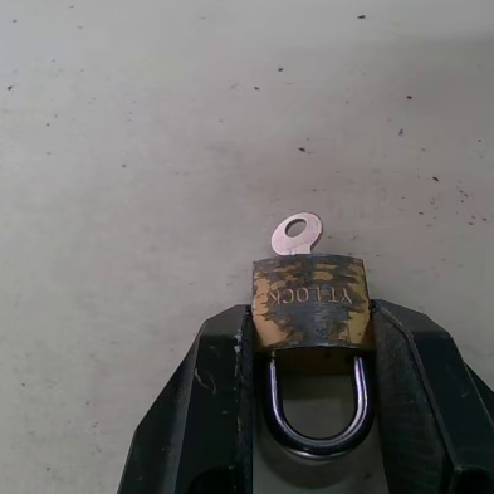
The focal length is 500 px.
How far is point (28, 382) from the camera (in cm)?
9.7
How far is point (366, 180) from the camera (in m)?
0.132
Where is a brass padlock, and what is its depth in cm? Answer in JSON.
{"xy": [311, 302], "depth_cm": 9.1}
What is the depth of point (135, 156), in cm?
14.1
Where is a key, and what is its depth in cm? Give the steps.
Position in the image: (296, 235)
Edges: (273, 233), (321, 233)
Size in pixels = 321 - 273 = 48 px
True size: about 1.1 cm
Distance from the camera = focal length * true size / size in pixels = 500 * 1.1 / 48 = 11.5 cm
